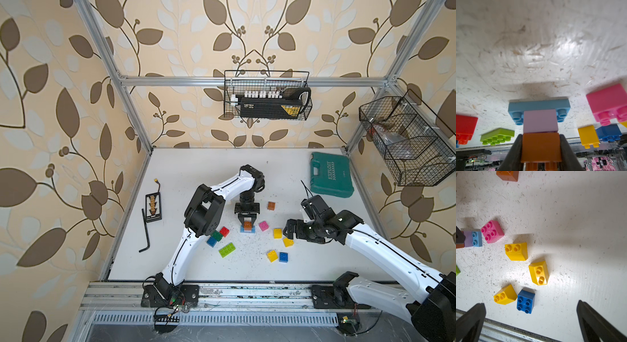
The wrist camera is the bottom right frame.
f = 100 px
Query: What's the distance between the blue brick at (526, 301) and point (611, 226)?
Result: Approximately 0.184 meters
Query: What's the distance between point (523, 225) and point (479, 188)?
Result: Approximately 0.123 meters
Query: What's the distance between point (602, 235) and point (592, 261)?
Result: Approximately 0.040 meters
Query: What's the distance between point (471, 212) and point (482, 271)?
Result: Approximately 0.128 meters
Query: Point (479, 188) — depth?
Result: Approximately 0.181 meters
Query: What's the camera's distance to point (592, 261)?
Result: Approximately 0.170 meters
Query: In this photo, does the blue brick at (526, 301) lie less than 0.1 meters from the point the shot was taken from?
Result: No
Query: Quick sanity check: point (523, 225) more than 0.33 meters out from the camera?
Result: No
